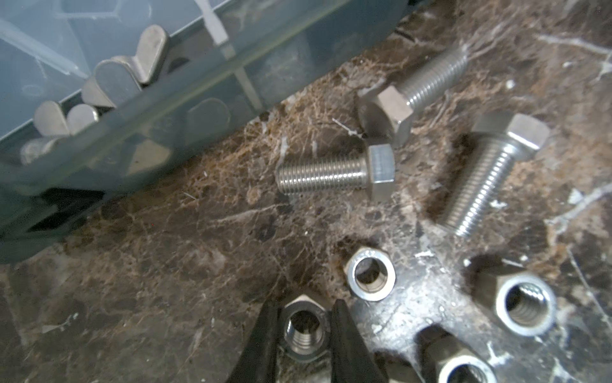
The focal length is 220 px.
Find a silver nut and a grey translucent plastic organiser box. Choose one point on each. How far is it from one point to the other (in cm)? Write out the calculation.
Silver nut: pixel (506, 280), depth ≈ 8.9 cm
Grey translucent plastic organiser box: pixel (292, 39), depth ≈ 7.1 cm
Gap across the image ≈ 12.0 cm
Depth gap = 8.9 - 7.1 = 1.8 cm
Total distance = √(gap across the image² + depth gap²) = √(12.0² + 1.8²) = 12.1 cm
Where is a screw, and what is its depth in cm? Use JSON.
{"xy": [511, 136], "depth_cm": 8.3}
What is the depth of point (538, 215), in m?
0.10
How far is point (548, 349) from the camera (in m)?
0.10
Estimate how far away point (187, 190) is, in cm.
11.3
